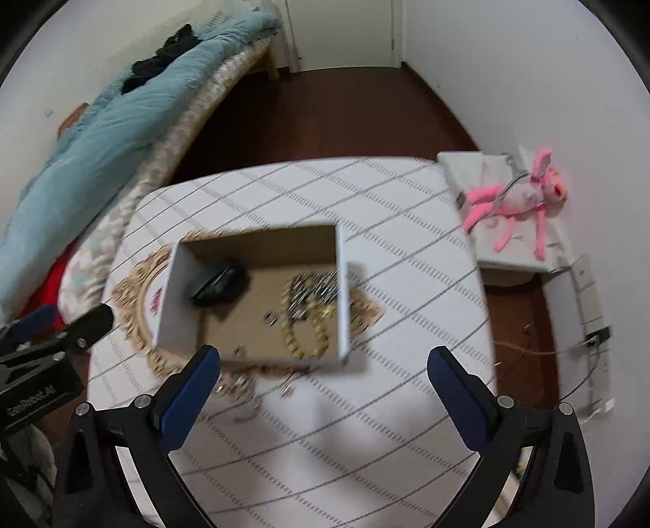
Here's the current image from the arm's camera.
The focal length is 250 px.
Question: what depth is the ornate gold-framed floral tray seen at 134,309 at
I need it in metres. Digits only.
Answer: 0.289

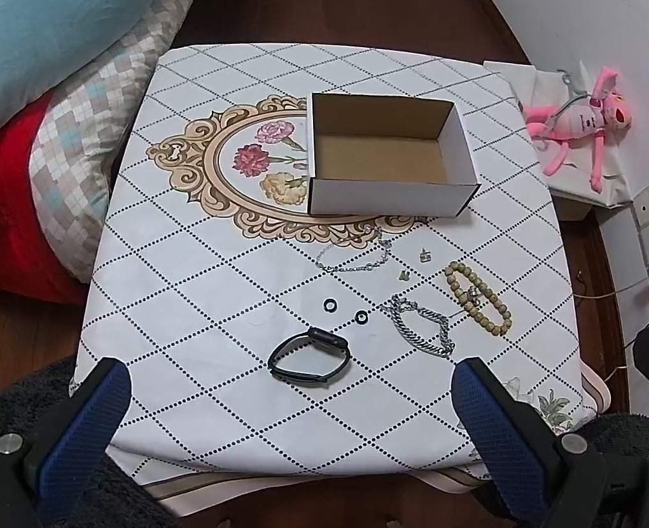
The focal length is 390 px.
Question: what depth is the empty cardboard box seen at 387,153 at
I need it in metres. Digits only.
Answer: 0.462

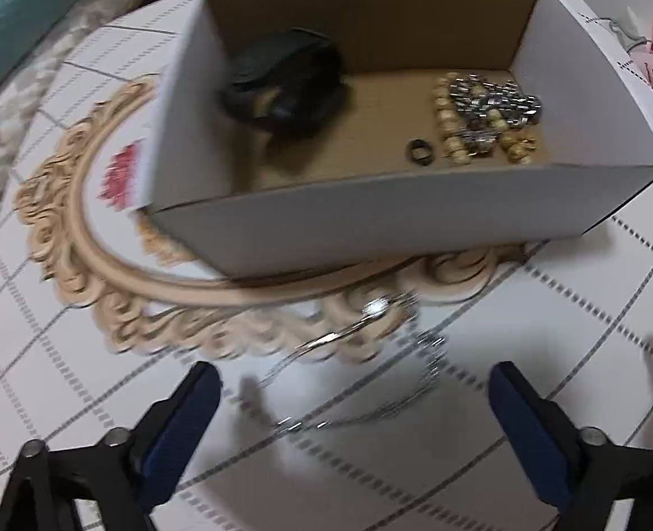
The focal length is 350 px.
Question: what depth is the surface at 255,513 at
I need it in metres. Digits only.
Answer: 0.119

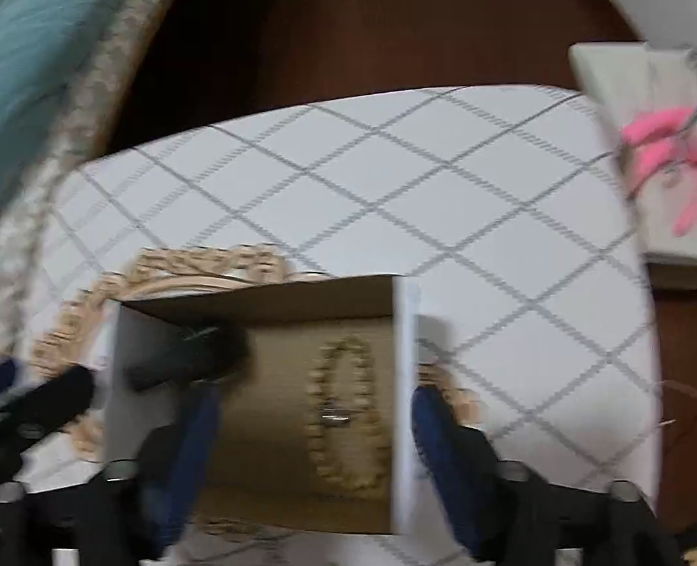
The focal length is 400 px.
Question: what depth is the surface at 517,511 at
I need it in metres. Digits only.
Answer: 0.066

